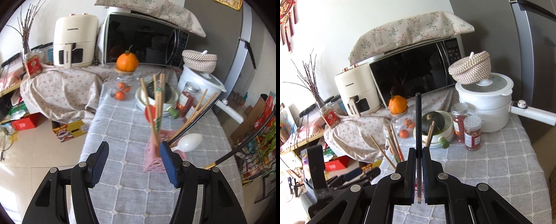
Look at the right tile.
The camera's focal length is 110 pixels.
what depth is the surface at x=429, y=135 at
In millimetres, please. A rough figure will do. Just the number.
276
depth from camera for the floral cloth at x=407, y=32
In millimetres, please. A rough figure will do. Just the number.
481
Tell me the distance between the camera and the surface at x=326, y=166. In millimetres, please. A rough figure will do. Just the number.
835
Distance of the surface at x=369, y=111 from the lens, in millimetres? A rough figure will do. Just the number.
697
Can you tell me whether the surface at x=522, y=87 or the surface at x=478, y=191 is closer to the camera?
surface at x=478, y=191
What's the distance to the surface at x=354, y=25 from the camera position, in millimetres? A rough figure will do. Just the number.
665
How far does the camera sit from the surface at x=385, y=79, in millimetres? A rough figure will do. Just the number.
586
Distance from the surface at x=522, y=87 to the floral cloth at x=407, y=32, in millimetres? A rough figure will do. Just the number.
582
